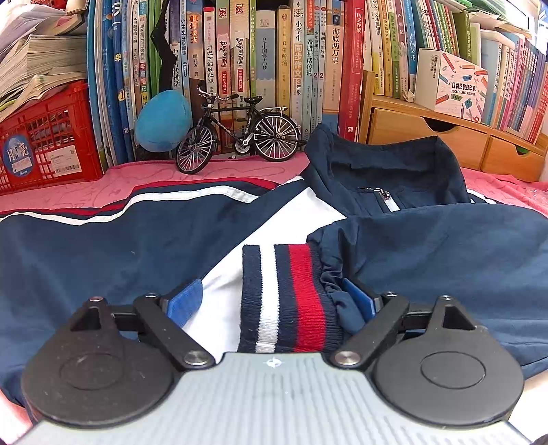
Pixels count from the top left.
Checking: how far is point column 198, row 360 from my camera right now? Give it in inches. Format: JSON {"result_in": 2.3}
How much is the distance from point column 198, row 360 to point column 125, row 94? Give it in inches. Format: JSON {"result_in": 12.6}
Give the depth of point column 379, row 125 relative to the camera. Give it in inches. Format: JSON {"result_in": 11.7}
What's farther from the viewpoint: point column 440, row 182 or point column 468, row 266? Format: JSON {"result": "point column 440, row 182"}
Camera distance of point column 125, row 94? Give it in inches. Format: JSON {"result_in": 9.8}
the depth at point column 177, row 100? Give it in inches. Format: JSON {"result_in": 10.0}
